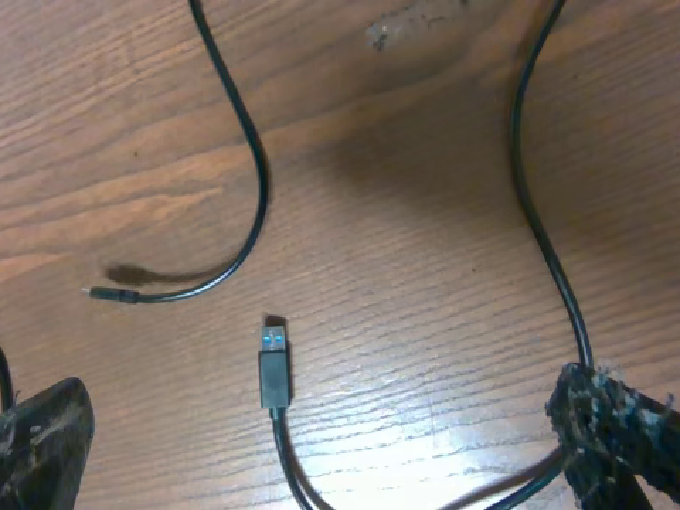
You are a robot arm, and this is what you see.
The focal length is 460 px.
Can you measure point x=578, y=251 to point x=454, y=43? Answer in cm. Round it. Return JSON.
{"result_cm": 11}

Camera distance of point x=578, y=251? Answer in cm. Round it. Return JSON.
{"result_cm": 21}

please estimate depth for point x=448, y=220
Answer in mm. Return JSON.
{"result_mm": 220}

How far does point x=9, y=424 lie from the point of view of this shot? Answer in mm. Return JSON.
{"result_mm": 69}

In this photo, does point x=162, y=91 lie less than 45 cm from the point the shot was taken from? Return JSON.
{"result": true}

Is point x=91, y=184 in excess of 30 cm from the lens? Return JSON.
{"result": false}

